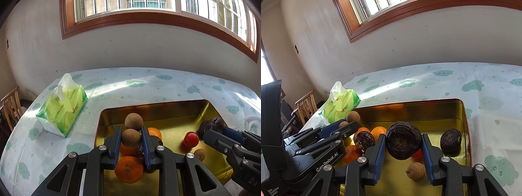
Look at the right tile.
Would a 49 millimeters slot accommodate the dark wrinkled fruit at (404, 139) widthwise? Write 1 for yes and 0 for no.
Answer:
1
Find the depth of the small tan fruit at (415, 170).
Answer:
~138 millimeters
Report the depth value at the dark wrinkled fruit at (404, 139).
Answer:
~109 millimeters
